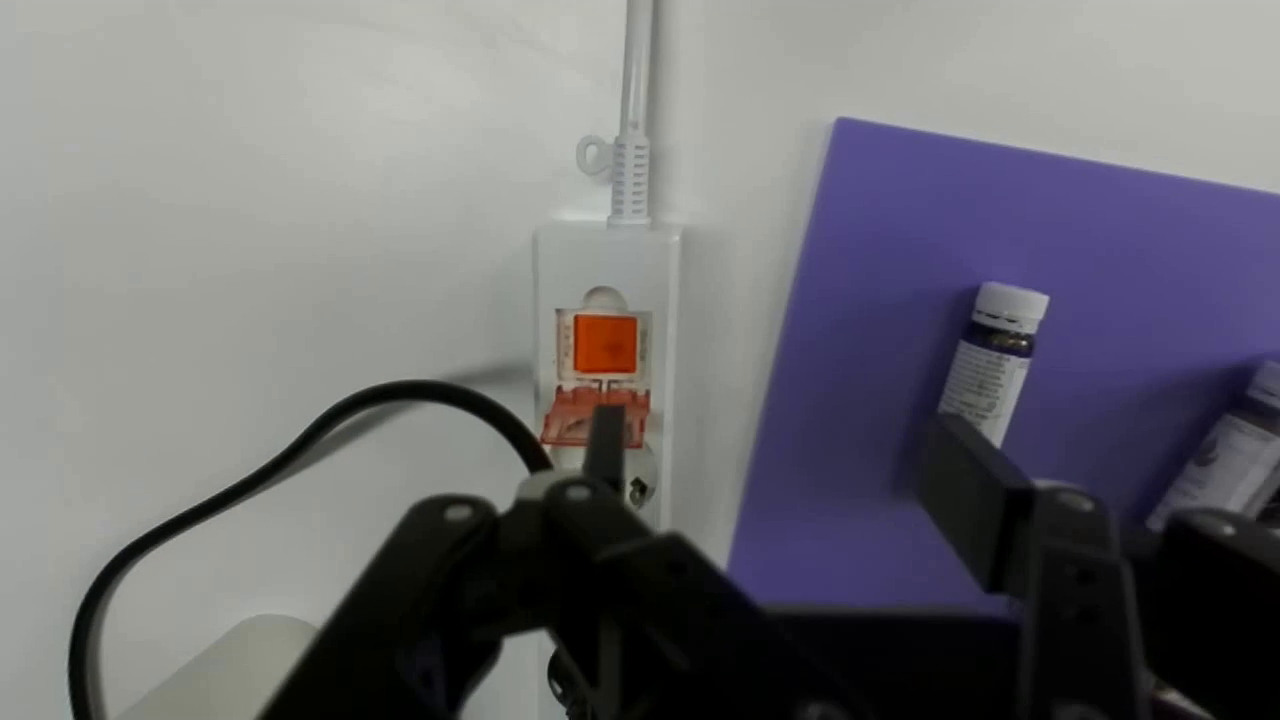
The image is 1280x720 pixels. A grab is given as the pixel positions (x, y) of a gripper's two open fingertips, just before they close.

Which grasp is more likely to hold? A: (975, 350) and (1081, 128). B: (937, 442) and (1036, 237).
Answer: B

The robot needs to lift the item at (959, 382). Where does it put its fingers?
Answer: [[925, 334], [1042, 358]]

